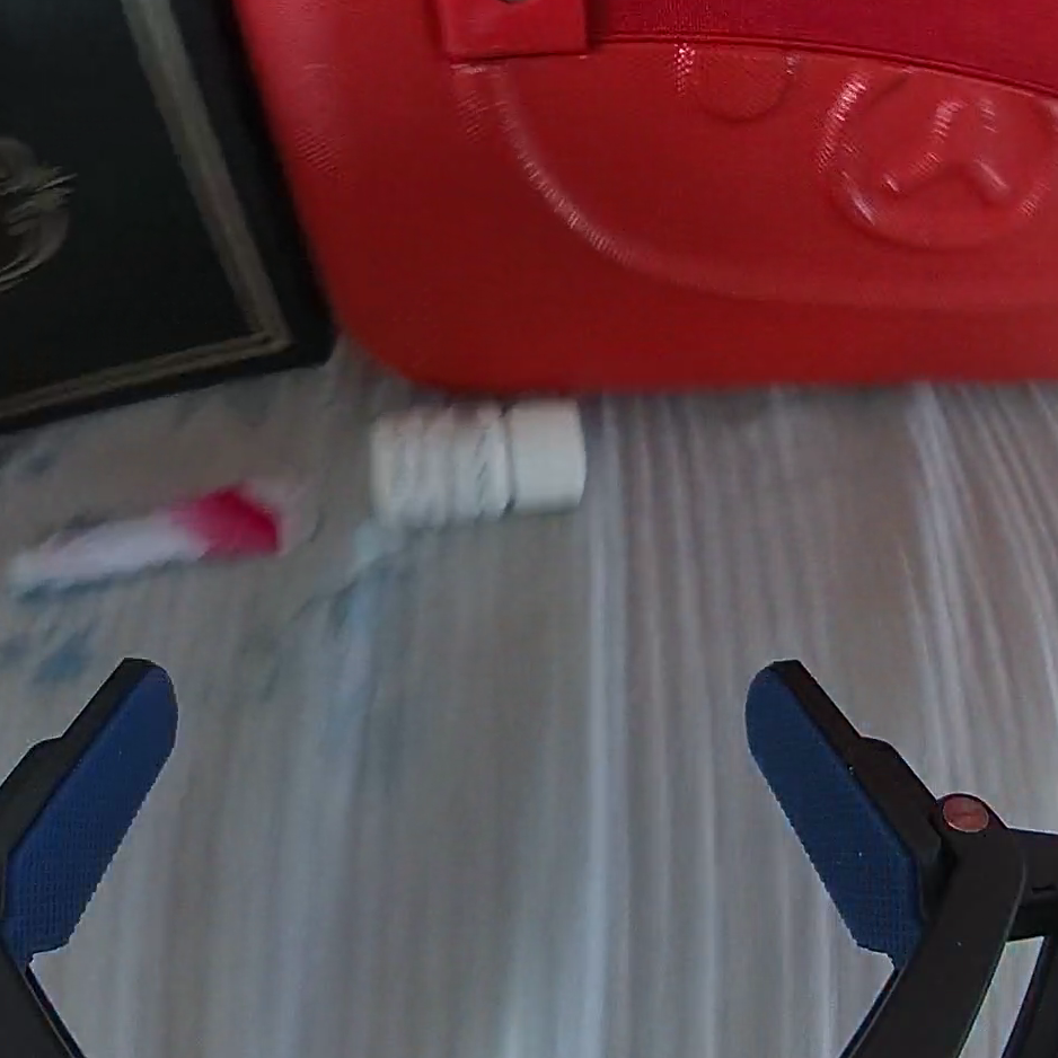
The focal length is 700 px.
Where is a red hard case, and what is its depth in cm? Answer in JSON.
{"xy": [759, 29], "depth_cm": 9.6}
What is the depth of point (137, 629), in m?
0.170
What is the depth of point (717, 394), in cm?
19.1
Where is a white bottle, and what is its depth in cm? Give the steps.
Pixel: (476, 463)
Edge pixels: (369, 472), (586, 459)
Apparent size = √((586 − 369)² + (472 − 459)²) = 217 px
Actual size ≈ 5.2 cm
Depth = focal length × actual size ÷ apparent size = 700 × 5.2 ÷ 217 = 16.8 cm
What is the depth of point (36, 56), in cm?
12.5
